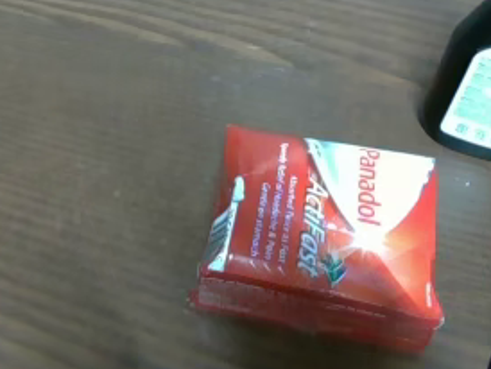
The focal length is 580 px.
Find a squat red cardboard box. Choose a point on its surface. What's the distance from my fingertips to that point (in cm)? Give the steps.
Where the fingertips would meet: at (194, 359), depth ≈ 9.5 cm
Squat red cardboard box: at (316, 266), depth ≈ 20.0 cm
Forward = object depth − fingertip depth = 20.0 − 9.5 = 10.5 cm
Right of the fingertips ≈ 4.1 cm
Down from the fingertips ≈ 0.5 cm
Total distance = √(forward² + right² + down²) = √(10.5² + 4.1² + 0.5²) = 11.3 cm
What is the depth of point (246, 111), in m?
0.288
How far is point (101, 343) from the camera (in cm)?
21.5
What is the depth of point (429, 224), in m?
0.212
